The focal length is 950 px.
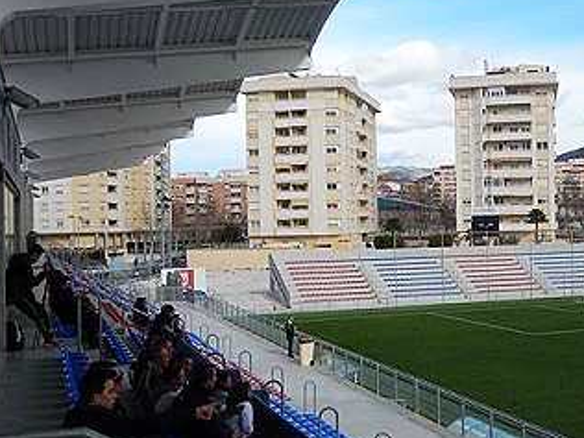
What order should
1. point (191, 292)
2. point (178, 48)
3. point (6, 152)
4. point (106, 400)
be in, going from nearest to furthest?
point (106, 400)
point (6, 152)
point (178, 48)
point (191, 292)

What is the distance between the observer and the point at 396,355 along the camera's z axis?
3076 centimetres

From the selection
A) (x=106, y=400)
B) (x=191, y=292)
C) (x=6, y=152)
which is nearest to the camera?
(x=106, y=400)

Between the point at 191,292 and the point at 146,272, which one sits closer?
the point at 191,292

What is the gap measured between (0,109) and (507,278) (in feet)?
165

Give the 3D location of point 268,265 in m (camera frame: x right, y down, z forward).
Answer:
(-1.43, 2.93, 60.56)

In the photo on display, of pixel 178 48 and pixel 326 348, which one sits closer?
pixel 178 48

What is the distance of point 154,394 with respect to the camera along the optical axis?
860 cm

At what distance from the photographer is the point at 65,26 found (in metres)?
17.1

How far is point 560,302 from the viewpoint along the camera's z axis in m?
50.8

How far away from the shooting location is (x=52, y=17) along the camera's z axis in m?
16.5

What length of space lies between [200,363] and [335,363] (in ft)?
53.8

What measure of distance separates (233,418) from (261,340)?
22673mm

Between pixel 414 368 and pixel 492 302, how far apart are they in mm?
26281

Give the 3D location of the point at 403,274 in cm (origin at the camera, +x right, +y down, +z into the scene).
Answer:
(691, 342, 5842)

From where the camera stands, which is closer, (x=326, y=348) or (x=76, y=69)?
(x=76, y=69)

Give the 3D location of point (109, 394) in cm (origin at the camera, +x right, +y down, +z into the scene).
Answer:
(-103, 100, 550)

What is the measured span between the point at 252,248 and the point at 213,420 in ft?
200

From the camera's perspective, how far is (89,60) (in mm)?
19039

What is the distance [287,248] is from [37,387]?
57810 millimetres

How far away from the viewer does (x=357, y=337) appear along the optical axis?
120 feet

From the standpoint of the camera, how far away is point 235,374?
13.2 metres

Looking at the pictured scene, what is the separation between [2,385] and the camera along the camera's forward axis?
10.9 m
